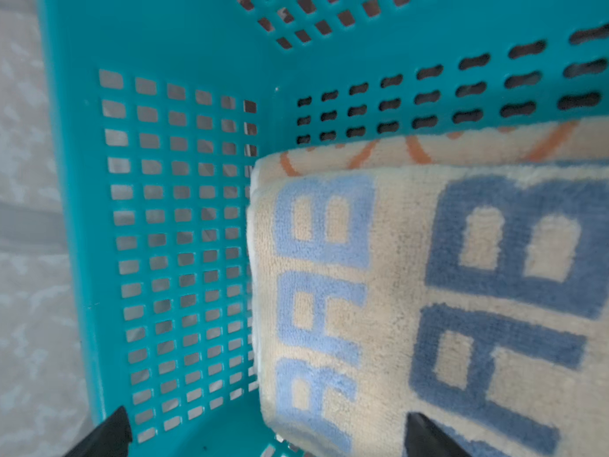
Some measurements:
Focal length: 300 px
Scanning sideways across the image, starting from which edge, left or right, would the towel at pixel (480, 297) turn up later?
left
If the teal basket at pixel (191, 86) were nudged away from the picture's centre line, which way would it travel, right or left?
left
